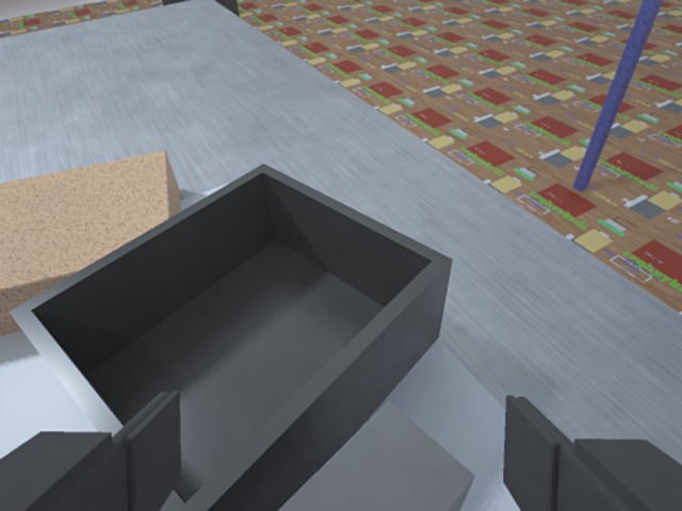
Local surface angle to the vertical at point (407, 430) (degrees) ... 90°
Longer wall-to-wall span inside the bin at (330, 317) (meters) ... 0.143 m
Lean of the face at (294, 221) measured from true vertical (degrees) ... 0°
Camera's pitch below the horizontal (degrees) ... 44°
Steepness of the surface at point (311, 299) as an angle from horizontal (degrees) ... 0°
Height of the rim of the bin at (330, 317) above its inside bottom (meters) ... 0.058 m
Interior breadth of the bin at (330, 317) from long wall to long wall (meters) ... 0.126 m
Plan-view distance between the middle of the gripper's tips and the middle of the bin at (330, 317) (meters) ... 0.106 m
